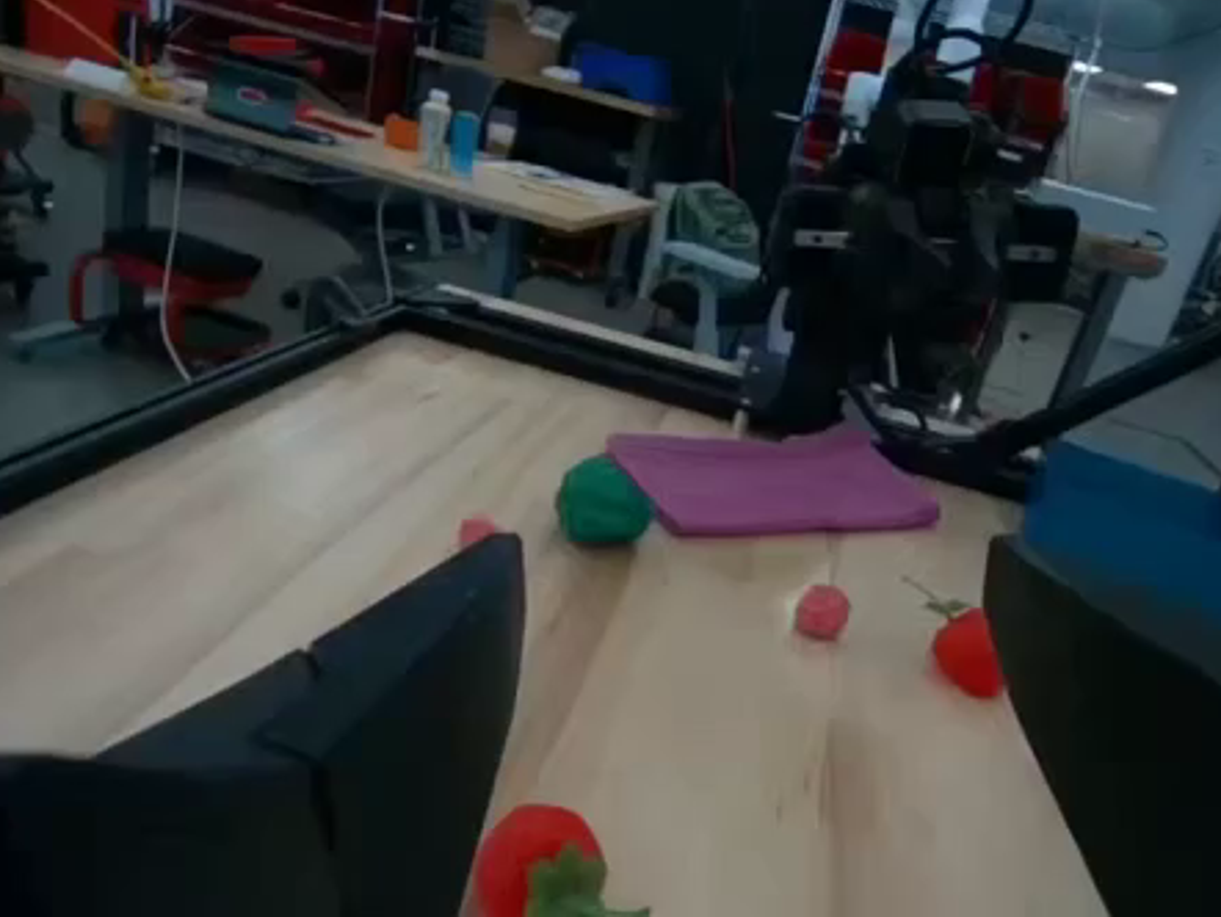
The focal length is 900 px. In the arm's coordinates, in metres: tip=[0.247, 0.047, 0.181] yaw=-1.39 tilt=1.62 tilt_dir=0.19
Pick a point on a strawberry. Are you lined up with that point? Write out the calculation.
Strawberry: at (540, 857)
Spot straight below the gripper: below the picture
Gap right in the picture ≈ -0.015 m
Gap up in the picture ≈ 0.115 m
Picture right, in the arm's axes = (cos(yaw), sin(yaw)) = (cos(-1.39), sin(-1.39)) = (0.180, -0.984)
Picture up, in the arm's axes = (-sin(yaw), cos(yaw)) = (0.984, 0.180)
Move = gap right × picture right + gap up × picture up = -0.015 × (0.180, -0.984) + 0.115 × (0.984, 0.180) = (0.110, 0.035) m
Target = tip + move = (0.247, 0.047) + (0.110, 0.035) = (0.357, 0.082) m
Length of the move = √(0.110² + 0.035²) = 0.115 m
Lined up (within 0.02 m)? 0.115 ≥ 0.02, so no
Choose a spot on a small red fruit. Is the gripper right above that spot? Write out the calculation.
Small red fruit: at (821, 614)
Spot straight below the gripper: below the picture
Gap right in the picture ≈ 0.107 m
Gap up in the picture ≈ 0.328 m
Picture right, in the arm's axes = (cos(yaw), sin(yaw)) = (cos(-1.39), sin(-1.39)) = (0.180, -0.984)
Picture up, in the arm's axes = (-sin(yaw), cos(yaw)) = (0.984, 0.180)
Move = gap right × picture right + gap up × picture up = 0.107 × (0.180, -0.984) + 0.328 × (0.984, 0.180) = (0.342, -0.046) m
Target = tip + move = (0.247, 0.047) + (0.342, -0.046) = (0.589, 0.001) m
Length of the move = √(0.342² + (-0.046)²) = 0.345 m
Lined up (within 0.02 m)? 0.345 ≥ 0.02, so no
